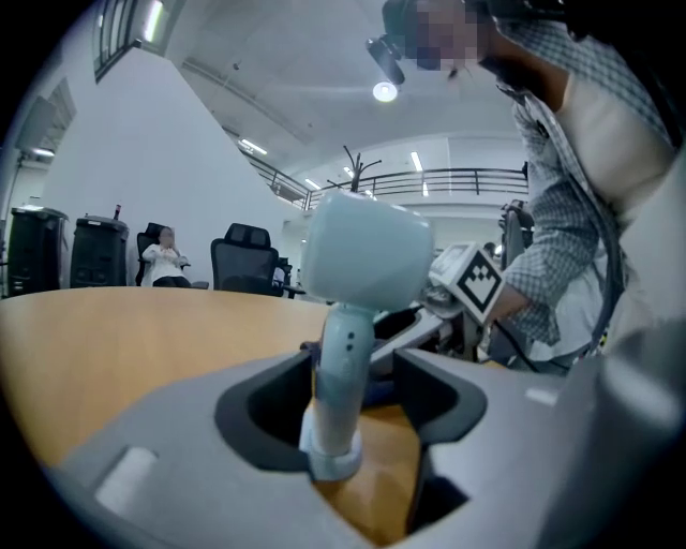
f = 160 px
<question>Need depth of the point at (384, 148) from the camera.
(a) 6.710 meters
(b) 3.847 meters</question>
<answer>(b) 3.847 meters</answer>
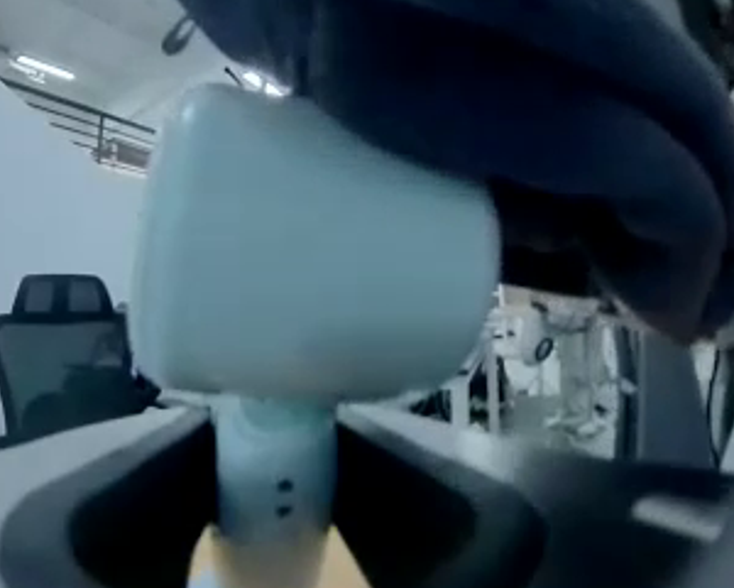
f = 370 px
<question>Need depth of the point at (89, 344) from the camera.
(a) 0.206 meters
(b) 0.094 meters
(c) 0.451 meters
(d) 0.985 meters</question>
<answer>(d) 0.985 meters</answer>
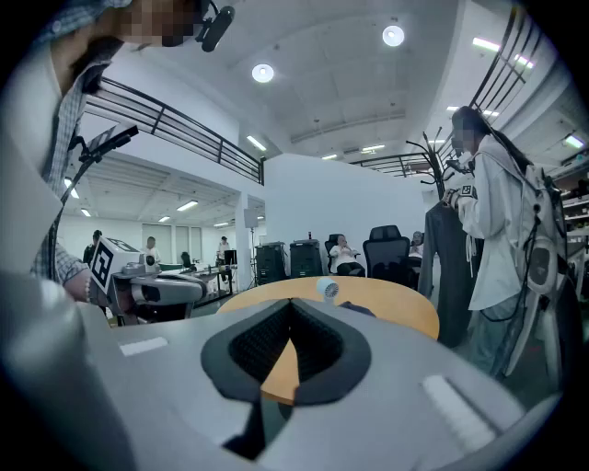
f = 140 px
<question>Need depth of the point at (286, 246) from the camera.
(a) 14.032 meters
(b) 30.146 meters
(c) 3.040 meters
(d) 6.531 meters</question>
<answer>(c) 3.040 meters</answer>
